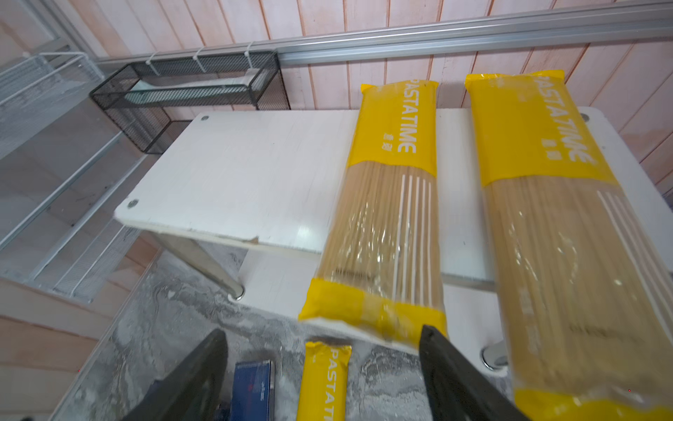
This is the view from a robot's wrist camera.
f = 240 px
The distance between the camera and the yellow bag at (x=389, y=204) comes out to 7.3 inches.
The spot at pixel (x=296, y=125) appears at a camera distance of 12.3 inches.
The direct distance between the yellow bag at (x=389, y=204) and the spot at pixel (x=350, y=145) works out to 4.3 inches.
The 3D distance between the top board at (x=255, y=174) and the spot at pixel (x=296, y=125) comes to 3.5 inches.
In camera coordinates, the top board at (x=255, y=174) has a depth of 10.6 inches.
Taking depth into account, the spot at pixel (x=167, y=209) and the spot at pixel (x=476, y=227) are 11.9 inches apart.
